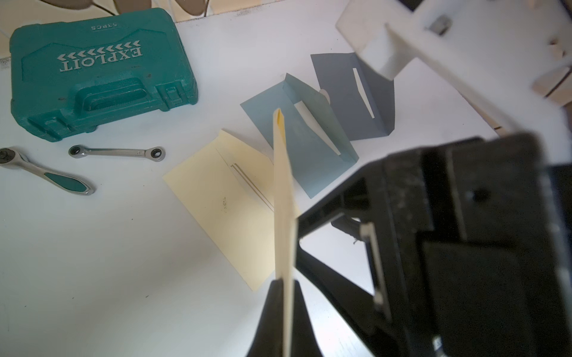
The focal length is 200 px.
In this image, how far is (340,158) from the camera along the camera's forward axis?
1.182ft

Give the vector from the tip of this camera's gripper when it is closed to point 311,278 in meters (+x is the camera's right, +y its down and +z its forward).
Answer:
(0.013, -0.002, 0.008)

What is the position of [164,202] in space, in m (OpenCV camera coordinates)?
(-0.183, 0.034, 0.303)

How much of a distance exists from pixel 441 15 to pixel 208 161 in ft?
1.05

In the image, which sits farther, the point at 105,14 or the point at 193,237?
the point at 105,14

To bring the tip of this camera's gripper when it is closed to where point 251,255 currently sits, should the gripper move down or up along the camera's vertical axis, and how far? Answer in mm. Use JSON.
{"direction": "down", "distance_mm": 55}

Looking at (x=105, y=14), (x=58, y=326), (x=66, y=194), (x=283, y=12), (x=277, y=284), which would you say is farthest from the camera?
(x=283, y=12)

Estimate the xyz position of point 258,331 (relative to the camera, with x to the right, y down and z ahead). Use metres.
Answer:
(-0.009, 0.046, 0.065)

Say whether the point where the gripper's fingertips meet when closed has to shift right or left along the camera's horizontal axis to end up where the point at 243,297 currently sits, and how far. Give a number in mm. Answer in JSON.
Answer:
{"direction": "left", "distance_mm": 57}

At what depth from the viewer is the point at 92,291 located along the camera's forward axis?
25.7 cm

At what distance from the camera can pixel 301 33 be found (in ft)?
1.57

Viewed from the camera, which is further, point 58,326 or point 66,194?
point 66,194

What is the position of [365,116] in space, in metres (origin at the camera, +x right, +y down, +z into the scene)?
(0.163, -0.118, 0.403)

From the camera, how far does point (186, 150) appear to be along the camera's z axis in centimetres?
33.6

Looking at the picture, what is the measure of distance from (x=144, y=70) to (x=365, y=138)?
397 mm

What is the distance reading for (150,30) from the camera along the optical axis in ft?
1.16

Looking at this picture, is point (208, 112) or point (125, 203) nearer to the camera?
point (125, 203)

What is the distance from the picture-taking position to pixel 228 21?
0.47 meters

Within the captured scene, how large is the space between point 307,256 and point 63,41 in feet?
1.61

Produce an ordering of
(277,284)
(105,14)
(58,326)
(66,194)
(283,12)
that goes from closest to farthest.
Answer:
(277,284) < (58,326) < (66,194) < (105,14) < (283,12)

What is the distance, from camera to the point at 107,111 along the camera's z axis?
1.038 feet

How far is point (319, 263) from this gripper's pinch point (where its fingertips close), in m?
0.02

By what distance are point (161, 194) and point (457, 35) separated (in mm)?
353

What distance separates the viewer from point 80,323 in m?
0.24

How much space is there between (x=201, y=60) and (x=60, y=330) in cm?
44.8

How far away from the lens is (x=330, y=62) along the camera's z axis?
44.9cm

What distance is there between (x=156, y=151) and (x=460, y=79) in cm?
37.6
